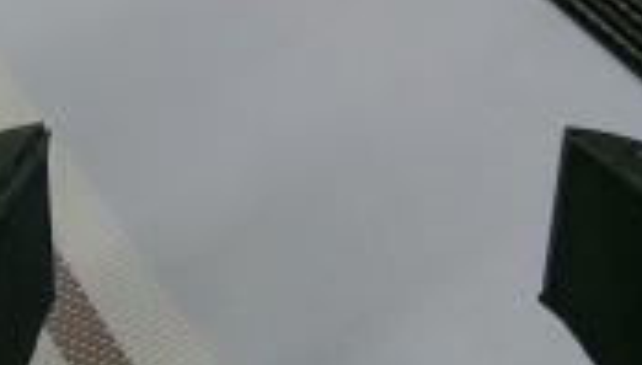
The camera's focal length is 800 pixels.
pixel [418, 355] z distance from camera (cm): 18
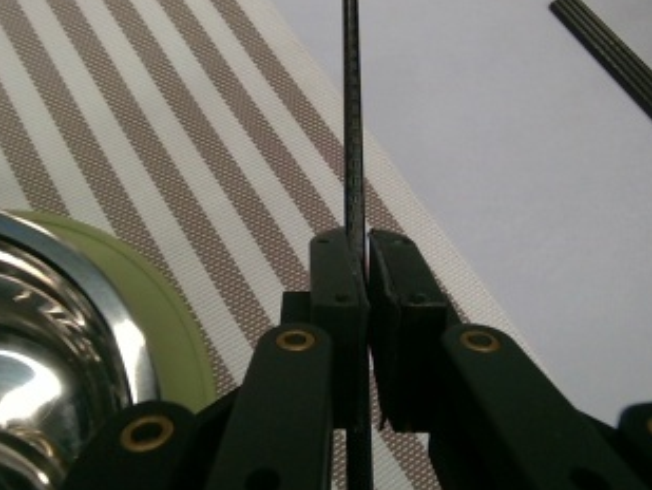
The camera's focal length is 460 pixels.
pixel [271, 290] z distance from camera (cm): 18
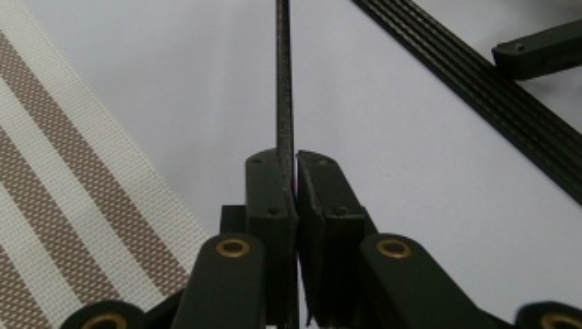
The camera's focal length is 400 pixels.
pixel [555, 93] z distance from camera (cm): 22
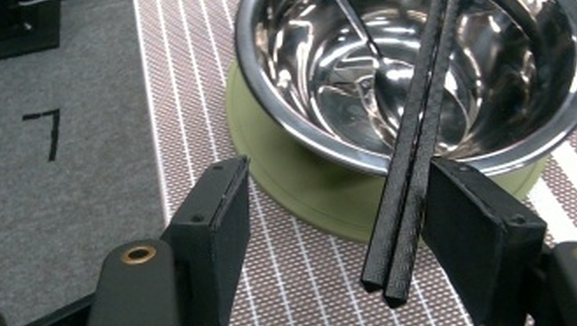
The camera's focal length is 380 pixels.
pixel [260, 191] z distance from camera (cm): 17
